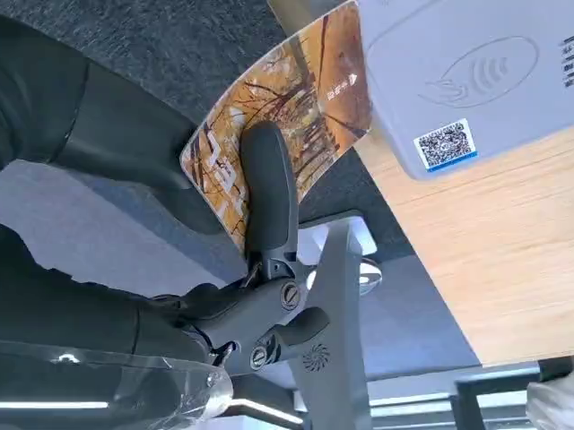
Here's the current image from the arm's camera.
Which would the camera see as farther away: the point at [556, 372] or the point at [433, 36]? Answer in a sentence.

The point at [556, 372] is deeper.

the point at [496, 268] further from lens than the point at [201, 46]
Reply YES or NO.

NO

Is the point at [460, 313] nearer the camera than the point at [368, 304], or is it the reverse? Answer in a sentence.

The point at [460, 313] is nearer the lens.

How far from the camera would you say the point at [356, 59] is? Answer in a sentence.

It's roughly 0.145 metres from the lens.

